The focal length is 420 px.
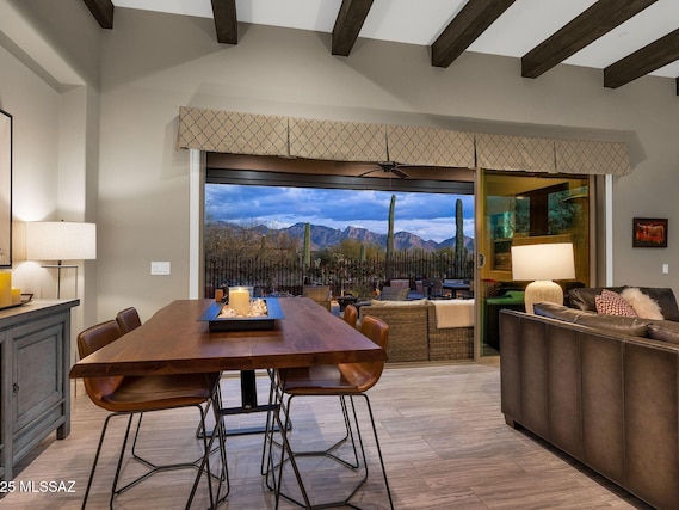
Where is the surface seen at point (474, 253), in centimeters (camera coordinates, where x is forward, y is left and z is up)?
(452, -148, 1)

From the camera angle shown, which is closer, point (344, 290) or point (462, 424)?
point (462, 424)

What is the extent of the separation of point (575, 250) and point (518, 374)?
119 inches

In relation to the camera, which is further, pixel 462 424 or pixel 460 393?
pixel 460 393

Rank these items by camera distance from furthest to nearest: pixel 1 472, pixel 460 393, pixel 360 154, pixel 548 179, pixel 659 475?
pixel 548 179, pixel 360 154, pixel 460 393, pixel 1 472, pixel 659 475

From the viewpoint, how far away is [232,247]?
5.84 metres

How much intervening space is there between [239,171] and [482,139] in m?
2.88

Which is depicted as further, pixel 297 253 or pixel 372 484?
pixel 297 253

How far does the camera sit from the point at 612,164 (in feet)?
15.2

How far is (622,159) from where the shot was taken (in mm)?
4671

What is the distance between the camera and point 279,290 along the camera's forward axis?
593 centimetres

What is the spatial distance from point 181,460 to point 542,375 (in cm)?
208

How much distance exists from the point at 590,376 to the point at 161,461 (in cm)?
227

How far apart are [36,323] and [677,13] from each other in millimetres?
5463

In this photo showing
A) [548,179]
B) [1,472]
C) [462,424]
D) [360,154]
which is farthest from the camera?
[548,179]

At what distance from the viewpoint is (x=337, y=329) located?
1802 mm

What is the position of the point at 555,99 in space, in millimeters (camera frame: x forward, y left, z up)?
(4635, -2446, 1755)

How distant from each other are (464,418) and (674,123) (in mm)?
4701

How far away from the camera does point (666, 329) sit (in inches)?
72.0

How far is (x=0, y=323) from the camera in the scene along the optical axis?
1.95m

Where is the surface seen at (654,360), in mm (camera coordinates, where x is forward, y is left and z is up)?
(1688, -1310, -436)

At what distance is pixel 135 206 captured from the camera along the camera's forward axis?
12.5 ft

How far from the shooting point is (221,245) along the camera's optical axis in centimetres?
581
